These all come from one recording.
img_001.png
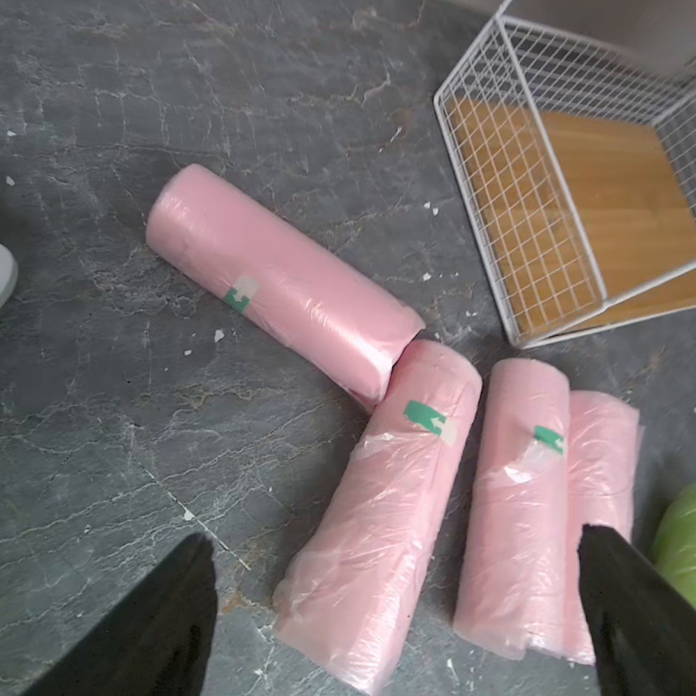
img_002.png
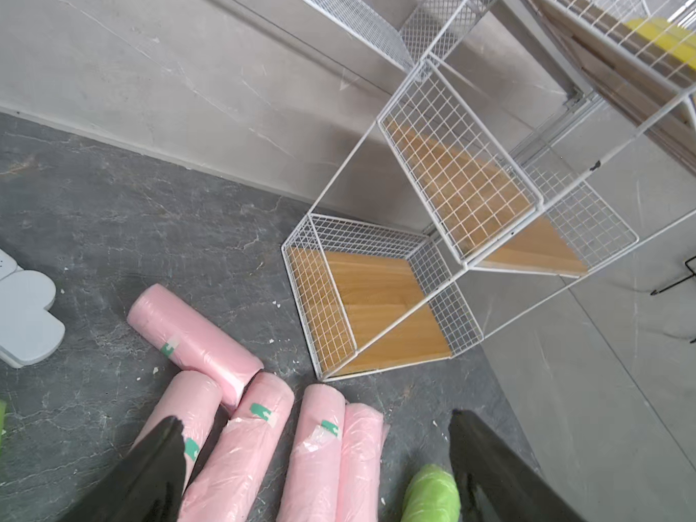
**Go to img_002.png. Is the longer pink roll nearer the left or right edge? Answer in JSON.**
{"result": "left"}

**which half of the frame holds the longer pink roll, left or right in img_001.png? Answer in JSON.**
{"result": "right"}

